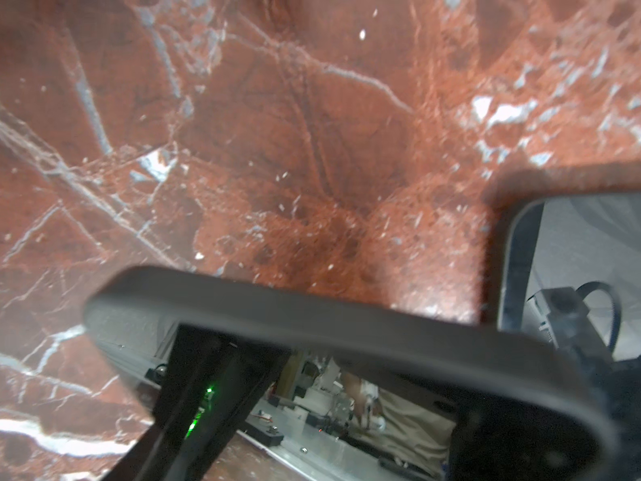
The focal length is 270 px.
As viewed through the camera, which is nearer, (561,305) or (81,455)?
(561,305)

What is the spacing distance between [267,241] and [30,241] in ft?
0.299

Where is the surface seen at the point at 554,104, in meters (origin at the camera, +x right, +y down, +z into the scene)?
(0.073, -0.039, 0.086)

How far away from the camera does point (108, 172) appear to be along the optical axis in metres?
0.095

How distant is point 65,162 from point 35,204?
0.020 meters

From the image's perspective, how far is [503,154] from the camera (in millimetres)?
90

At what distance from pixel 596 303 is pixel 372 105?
0.316 ft

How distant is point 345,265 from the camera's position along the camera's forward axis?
10.0 cm

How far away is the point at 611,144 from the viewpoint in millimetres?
88

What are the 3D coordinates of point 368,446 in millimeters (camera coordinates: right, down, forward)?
(13, 52, 74)

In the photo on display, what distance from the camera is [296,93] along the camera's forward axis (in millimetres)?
87

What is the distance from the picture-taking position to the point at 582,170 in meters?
0.090

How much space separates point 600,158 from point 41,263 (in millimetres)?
201

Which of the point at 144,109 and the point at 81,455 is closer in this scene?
the point at 144,109

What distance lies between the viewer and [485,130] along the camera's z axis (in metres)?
0.088

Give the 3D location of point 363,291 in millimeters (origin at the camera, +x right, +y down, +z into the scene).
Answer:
(16, 18, 102)

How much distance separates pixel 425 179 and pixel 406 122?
0.018m

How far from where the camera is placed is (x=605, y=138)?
88mm

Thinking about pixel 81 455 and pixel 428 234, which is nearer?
pixel 428 234

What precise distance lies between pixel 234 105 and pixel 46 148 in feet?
0.226

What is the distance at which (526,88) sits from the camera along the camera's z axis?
8.5 centimetres
